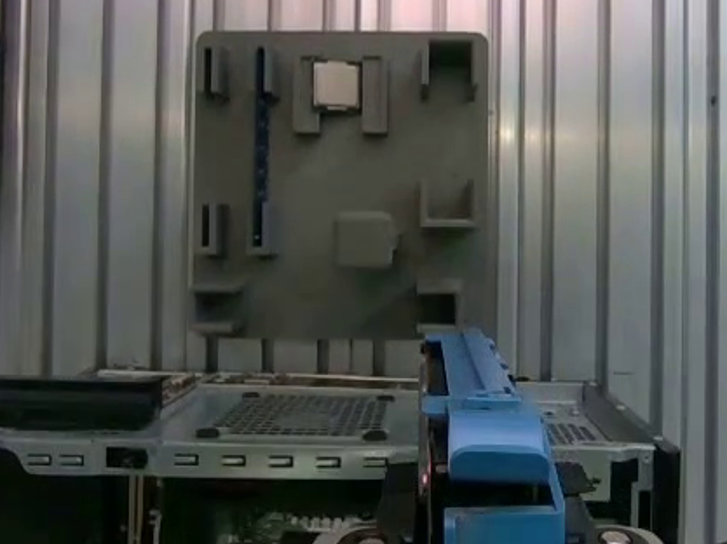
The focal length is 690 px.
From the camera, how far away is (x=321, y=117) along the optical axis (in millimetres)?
488

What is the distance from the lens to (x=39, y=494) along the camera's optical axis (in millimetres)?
429

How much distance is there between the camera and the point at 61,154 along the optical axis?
0.518m

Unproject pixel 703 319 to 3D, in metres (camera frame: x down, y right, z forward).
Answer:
(0.035, 0.245, 0.479)

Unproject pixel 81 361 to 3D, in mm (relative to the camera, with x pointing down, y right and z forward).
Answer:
(64, -201, 522)

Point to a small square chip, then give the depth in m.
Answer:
(335, 84), 0.478 m

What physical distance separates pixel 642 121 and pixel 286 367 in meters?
0.312

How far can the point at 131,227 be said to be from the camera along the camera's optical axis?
20.29 inches

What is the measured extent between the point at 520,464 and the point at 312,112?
0.388 metres

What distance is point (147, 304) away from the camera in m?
0.517

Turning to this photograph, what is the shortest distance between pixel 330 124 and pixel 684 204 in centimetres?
26.1

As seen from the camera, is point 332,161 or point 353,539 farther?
point 332,161

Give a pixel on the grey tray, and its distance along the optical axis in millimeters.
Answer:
[339,152], 488 millimeters

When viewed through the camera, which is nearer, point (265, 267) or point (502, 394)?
point (502, 394)

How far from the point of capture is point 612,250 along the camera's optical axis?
48.3 cm

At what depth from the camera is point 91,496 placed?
50.3 cm

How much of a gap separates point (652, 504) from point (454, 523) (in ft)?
0.797

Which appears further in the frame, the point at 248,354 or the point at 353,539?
the point at 248,354

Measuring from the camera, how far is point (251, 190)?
0.485m
